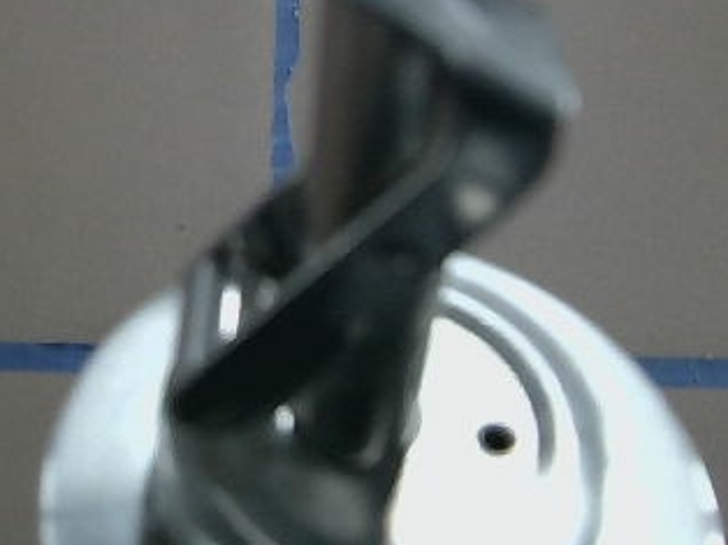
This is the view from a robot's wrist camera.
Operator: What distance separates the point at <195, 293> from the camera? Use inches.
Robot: About 6.0 inches from the camera.
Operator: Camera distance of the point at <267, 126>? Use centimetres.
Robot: It's about 37.4 centimetres away.
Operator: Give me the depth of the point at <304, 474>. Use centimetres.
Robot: That's 14.8 centimetres.
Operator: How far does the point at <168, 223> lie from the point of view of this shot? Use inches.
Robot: Depth: 13.3 inches.
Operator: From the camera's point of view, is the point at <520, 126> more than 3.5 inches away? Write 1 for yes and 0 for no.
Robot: 1
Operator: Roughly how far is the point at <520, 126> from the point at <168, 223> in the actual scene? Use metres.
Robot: About 0.229 metres apart.
